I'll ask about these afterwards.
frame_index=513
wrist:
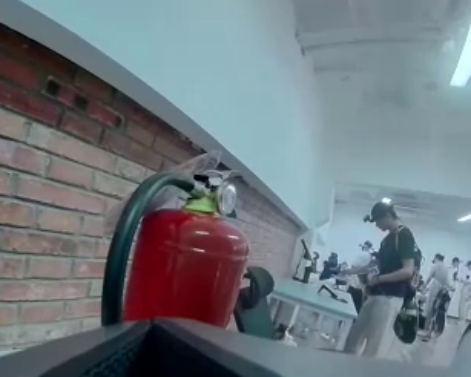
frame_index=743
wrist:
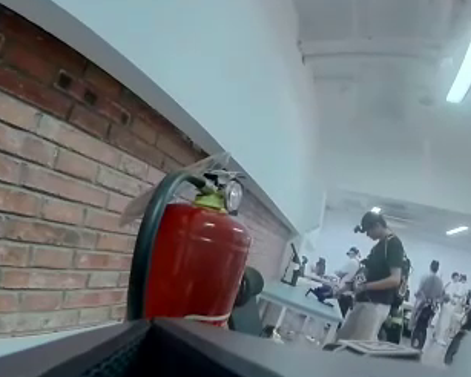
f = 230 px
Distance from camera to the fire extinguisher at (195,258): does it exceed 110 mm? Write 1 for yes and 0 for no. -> 1
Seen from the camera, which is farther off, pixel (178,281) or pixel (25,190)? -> pixel (25,190)
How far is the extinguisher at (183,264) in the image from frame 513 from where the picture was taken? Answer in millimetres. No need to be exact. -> 211 mm
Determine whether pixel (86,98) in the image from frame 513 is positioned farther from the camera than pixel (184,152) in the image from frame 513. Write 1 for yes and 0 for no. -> 0
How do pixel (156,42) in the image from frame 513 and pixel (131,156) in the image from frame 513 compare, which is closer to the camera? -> pixel (156,42) in the image from frame 513
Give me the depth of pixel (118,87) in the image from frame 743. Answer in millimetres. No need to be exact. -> 543 mm
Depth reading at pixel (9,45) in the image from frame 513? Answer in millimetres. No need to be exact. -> 276 mm
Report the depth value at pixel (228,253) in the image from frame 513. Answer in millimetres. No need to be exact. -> 233 mm
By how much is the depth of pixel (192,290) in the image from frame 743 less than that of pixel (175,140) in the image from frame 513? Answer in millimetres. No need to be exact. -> 556 mm
